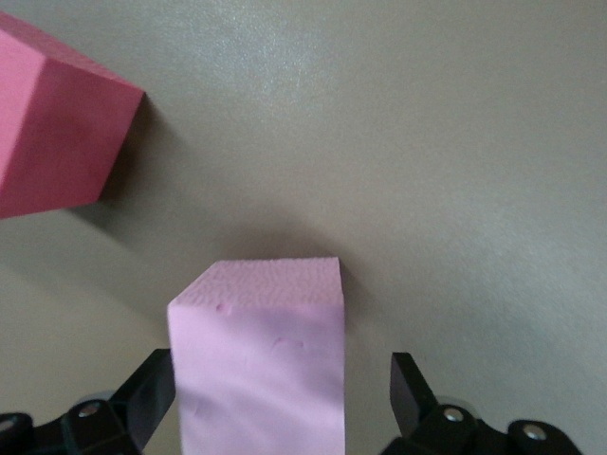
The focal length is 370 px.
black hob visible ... 0.
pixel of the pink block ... (x=261, y=365)
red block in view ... 1.
